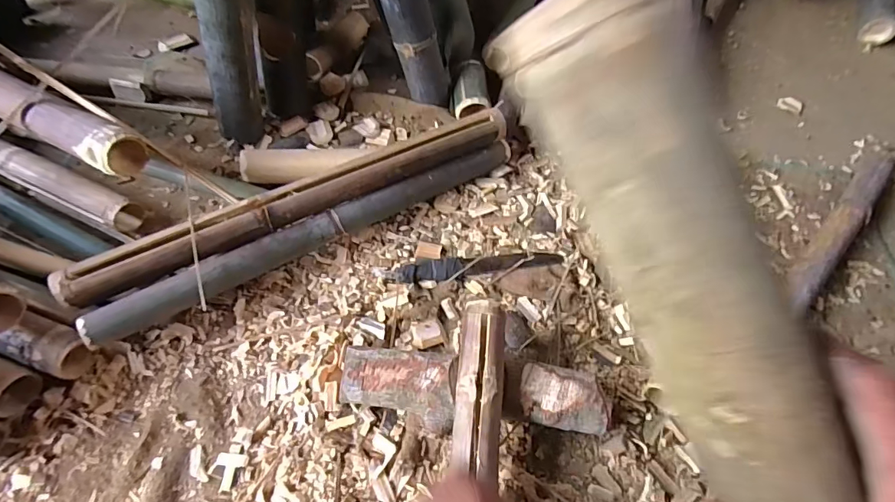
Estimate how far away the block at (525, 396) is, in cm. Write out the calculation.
Opposite edges: (340, 386), (608, 405)
True size ≈ 33.9 cm
Apparent size = sqrt((608 - 340)^2 + (405 - 386)^2) = 269 px
Focal length ≈ 450 px
Depth = focal length * true size / apparent size = 450 * 33.9 / 269 = 56.7 cm
